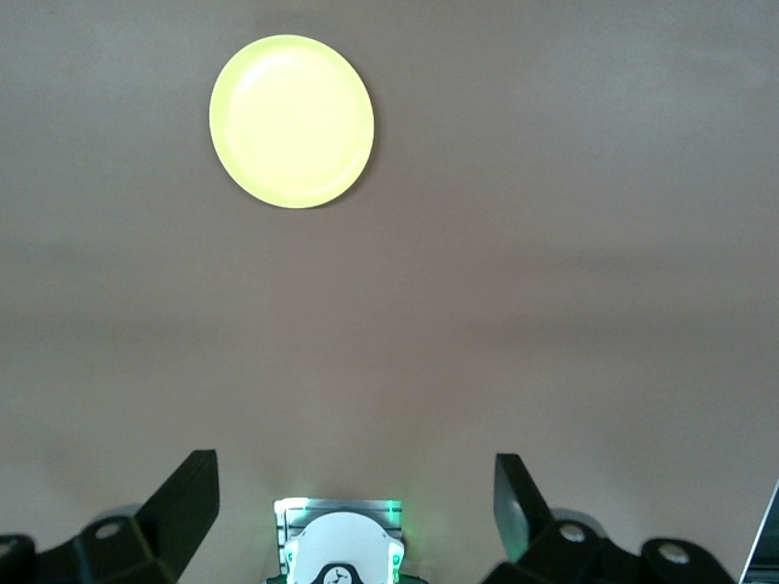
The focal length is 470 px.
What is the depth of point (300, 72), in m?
0.522
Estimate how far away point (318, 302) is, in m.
0.617
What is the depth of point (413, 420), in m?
0.677
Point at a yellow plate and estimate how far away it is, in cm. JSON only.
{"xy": [292, 121], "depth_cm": 54.0}
